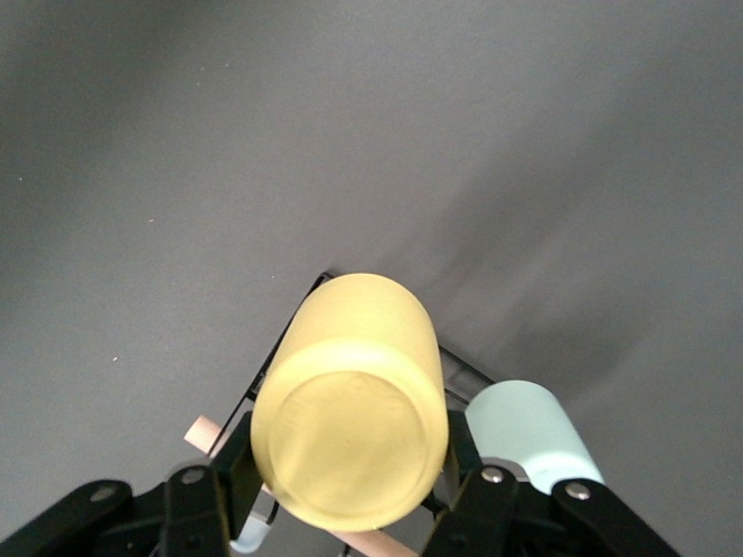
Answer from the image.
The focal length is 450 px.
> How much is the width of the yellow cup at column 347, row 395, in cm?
5.6 cm.
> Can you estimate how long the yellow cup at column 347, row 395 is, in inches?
3.7 in.
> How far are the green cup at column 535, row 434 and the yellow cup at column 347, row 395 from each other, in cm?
17.3 cm.
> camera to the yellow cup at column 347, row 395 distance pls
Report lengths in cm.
13.0 cm.
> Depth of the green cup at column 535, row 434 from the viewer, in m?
0.259 m.
